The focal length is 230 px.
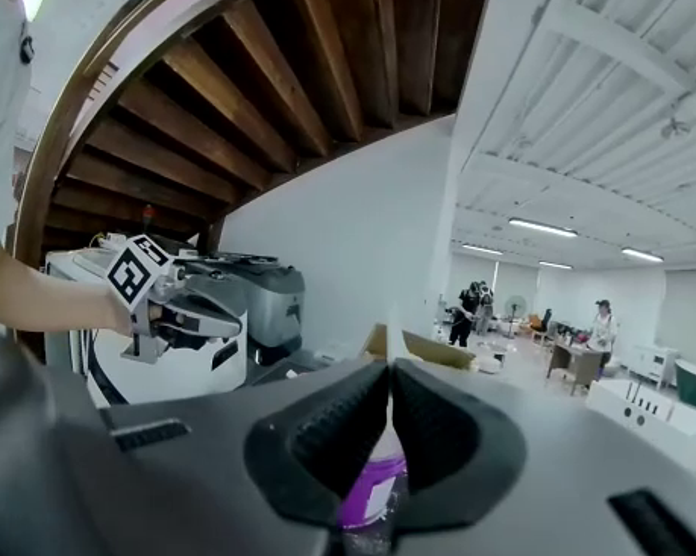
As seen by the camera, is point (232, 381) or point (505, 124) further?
point (505, 124)

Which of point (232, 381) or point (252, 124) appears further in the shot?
point (252, 124)

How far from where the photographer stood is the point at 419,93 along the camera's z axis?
115.0 centimetres

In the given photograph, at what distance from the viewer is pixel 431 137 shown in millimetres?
1455

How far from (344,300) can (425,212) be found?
0.862m

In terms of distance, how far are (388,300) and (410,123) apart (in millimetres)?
1325

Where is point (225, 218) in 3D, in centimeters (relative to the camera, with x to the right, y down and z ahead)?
(-106.1, -47.5, 185.0)

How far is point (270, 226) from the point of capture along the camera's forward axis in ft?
5.733

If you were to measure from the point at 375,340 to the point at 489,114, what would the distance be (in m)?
1.605

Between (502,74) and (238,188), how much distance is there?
1985 mm

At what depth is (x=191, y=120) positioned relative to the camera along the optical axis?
0.936 meters

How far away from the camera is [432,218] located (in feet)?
4.996

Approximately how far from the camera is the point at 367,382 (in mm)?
98

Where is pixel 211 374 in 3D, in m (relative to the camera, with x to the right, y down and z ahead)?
(-0.403, 0.287, 0.630)

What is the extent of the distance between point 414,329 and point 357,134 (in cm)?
146.3

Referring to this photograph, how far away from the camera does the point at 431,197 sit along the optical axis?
1509mm

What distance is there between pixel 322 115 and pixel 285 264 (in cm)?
107.1

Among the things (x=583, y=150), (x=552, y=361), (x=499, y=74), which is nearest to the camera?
(x=499, y=74)

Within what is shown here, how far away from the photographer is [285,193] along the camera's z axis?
1699 mm

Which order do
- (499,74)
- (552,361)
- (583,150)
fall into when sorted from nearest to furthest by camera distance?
(499,74)
(583,150)
(552,361)

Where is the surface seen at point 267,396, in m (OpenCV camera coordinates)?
(-0.027, 0.039, 0.074)

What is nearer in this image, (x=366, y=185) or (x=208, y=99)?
(x=208, y=99)

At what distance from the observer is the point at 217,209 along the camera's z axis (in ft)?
5.906
